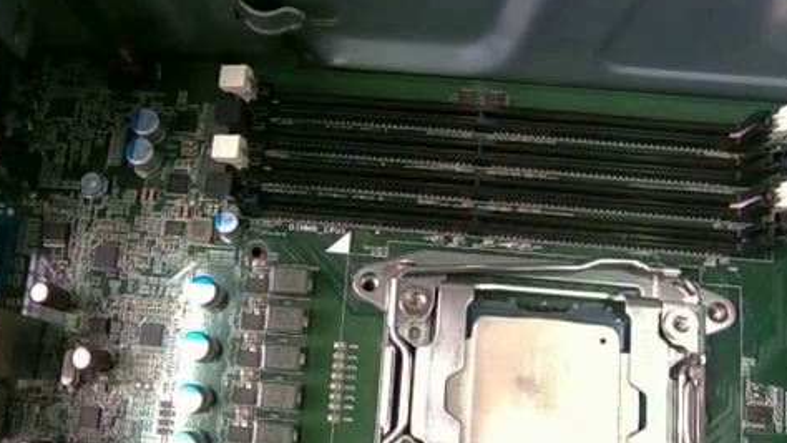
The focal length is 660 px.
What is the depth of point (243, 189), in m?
0.17
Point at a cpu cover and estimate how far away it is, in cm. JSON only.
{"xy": [437, 364], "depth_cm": 17.1}
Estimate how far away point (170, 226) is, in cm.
18.7
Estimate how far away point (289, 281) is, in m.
0.18
